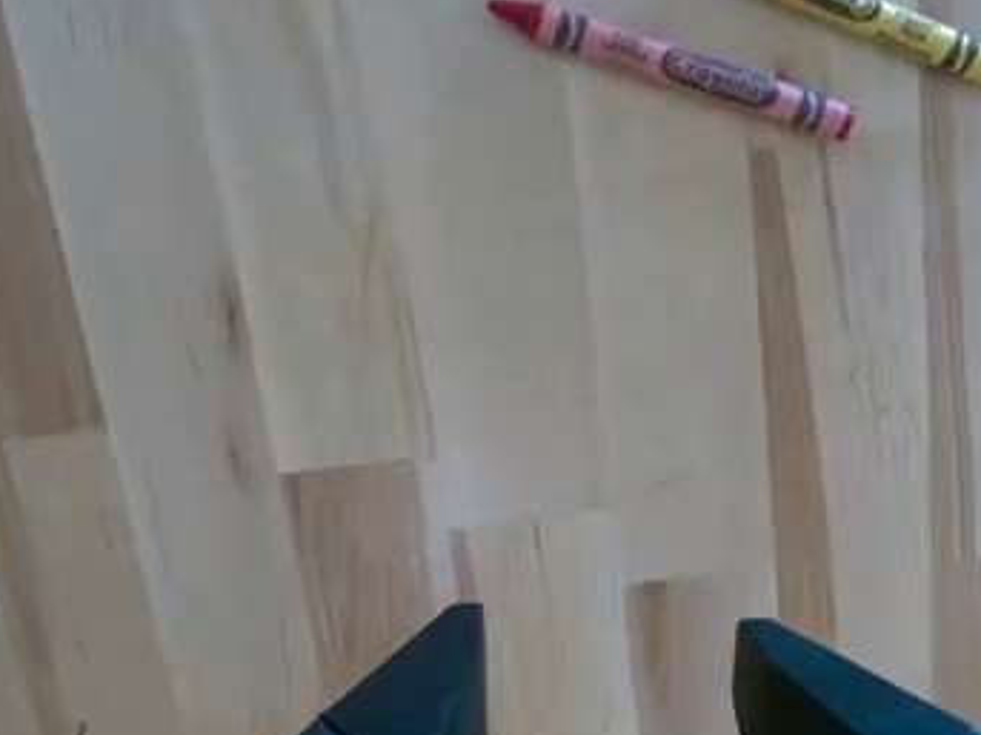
**Which way should the wrist shift in the image, right or left, to go from hovering above the pink crayon seen at (559, 30) to hovering above the yellow crayon seen at (913, 32)?**
Right.

**When the wrist drifts right in the image from above the yellow crayon seen at (913, 32), is it going away from or toward the pink crayon seen at (559, 30)?**
Away from.

